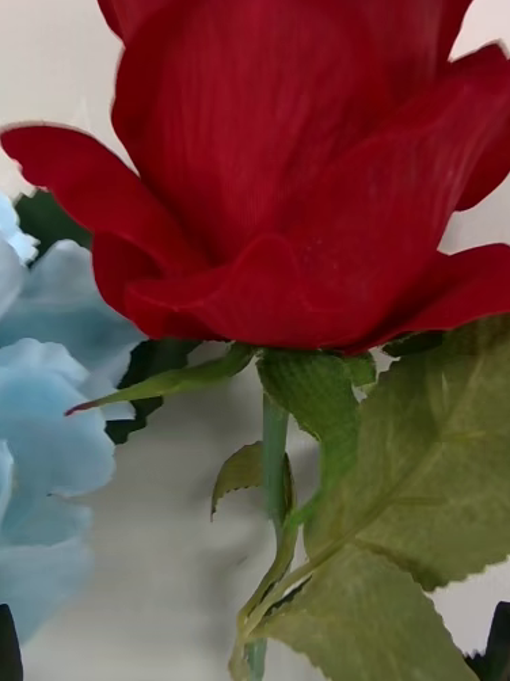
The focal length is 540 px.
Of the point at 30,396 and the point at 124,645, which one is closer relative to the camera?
the point at 30,396

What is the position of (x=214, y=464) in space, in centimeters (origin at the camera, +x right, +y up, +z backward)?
(-1.1, -3.4, -14.6)

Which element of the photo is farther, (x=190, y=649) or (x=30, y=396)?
(x=190, y=649)

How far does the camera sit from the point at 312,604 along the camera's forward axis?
10.7 centimetres

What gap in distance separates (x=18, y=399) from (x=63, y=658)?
11.0cm

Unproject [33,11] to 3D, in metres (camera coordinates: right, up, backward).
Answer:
(-0.060, 0.089, -0.144)

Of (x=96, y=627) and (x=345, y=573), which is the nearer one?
(x=345, y=573)

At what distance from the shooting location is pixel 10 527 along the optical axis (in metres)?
0.105

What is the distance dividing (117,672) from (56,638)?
22 millimetres

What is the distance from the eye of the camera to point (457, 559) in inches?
3.65

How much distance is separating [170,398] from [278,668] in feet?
0.272

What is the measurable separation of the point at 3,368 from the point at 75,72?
8.7 cm

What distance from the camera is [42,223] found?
148 mm

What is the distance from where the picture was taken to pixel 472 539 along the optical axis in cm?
9.2

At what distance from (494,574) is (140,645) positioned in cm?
10.4

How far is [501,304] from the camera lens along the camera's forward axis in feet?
0.275

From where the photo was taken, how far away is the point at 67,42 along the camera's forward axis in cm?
14.2

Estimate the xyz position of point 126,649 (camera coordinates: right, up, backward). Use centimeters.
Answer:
(-3.9, -9.5, -15.8)

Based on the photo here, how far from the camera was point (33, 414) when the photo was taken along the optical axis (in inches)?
4.08

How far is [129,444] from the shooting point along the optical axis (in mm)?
151

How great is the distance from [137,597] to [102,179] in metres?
0.125
